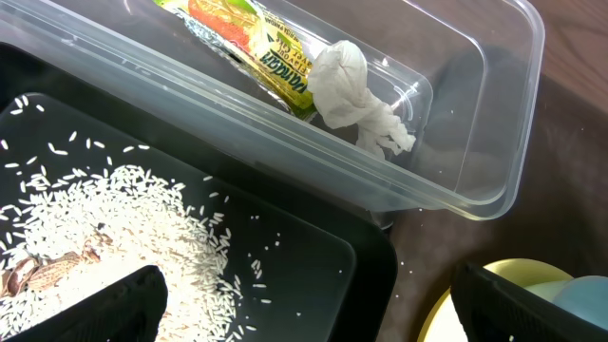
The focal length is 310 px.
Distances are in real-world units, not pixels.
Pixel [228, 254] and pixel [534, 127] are 11.7 in apart.
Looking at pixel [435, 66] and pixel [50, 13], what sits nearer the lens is pixel [50, 13].
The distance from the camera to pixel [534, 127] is 11.4 in.
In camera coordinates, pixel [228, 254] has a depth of 7.9 in.
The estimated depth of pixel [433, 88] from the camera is 10.0 in.
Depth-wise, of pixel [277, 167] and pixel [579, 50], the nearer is pixel [277, 167].
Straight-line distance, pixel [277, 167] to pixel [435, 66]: 6.0 in.
